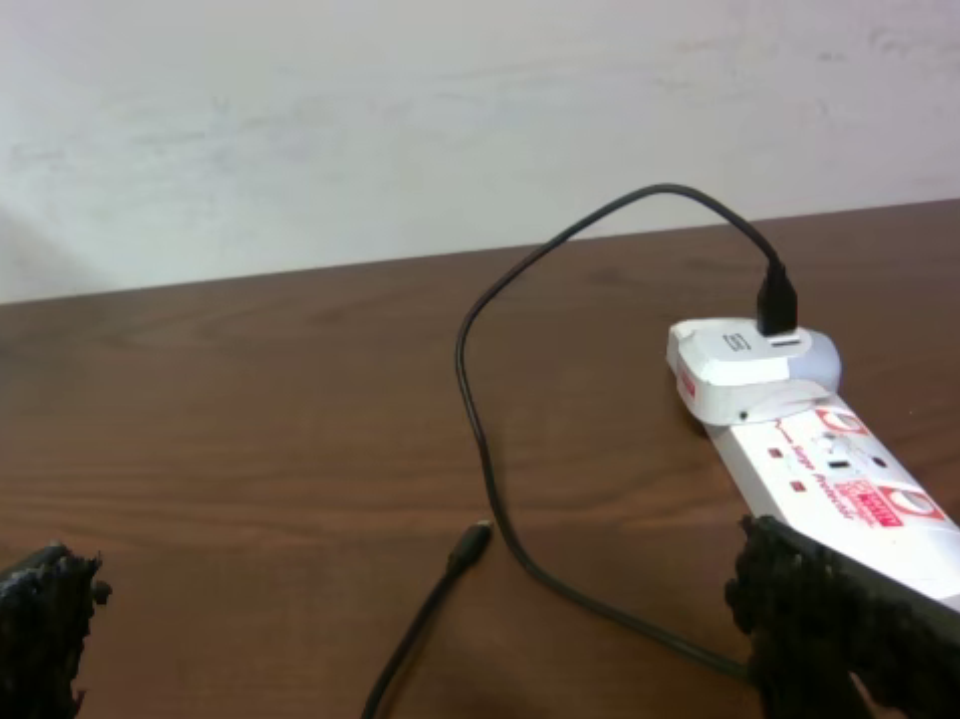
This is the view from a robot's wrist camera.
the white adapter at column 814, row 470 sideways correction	186 mm right
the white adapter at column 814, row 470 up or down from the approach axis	down
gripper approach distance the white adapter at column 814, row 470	169 mm
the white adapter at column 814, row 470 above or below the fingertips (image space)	above
